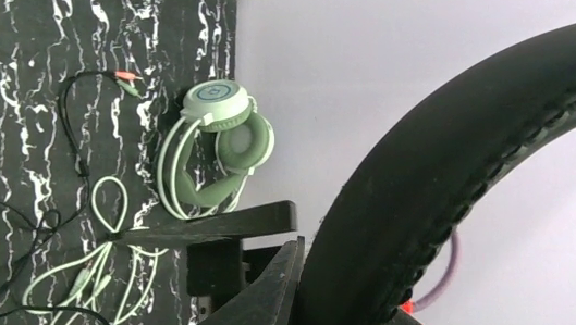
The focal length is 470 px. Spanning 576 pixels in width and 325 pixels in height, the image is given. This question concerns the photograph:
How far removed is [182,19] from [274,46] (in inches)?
8.11

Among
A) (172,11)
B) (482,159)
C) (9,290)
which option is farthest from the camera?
(172,11)

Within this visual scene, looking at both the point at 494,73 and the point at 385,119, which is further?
the point at 385,119

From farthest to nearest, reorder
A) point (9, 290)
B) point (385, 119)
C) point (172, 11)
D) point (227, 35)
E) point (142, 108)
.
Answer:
point (227, 35), point (385, 119), point (172, 11), point (142, 108), point (9, 290)

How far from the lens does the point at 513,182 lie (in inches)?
28.28

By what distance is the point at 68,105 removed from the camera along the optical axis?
0.57 meters

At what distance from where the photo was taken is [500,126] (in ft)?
0.24

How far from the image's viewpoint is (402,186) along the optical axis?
7.9 centimetres

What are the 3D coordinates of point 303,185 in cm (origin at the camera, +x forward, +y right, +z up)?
(87.5, 3.0, -4.3)

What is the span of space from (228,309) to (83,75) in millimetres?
566

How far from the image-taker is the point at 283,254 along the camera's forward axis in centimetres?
12.5

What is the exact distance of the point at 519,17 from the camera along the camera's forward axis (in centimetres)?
73.8

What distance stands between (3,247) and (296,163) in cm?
50.1

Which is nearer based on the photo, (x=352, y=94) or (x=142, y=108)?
(x=142, y=108)

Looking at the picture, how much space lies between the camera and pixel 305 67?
88.3cm

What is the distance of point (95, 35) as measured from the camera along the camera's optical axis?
60.5 cm

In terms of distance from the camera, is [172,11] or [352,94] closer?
[172,11]

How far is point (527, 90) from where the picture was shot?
0.07m

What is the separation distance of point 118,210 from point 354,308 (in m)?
0.61

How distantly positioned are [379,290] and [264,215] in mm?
262

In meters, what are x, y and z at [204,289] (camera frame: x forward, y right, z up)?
(0.362, -0.064, -0.098)

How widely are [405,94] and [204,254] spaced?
1.800ft

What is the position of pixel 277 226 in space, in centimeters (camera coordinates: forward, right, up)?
(33.0, -0.7, -4.5)
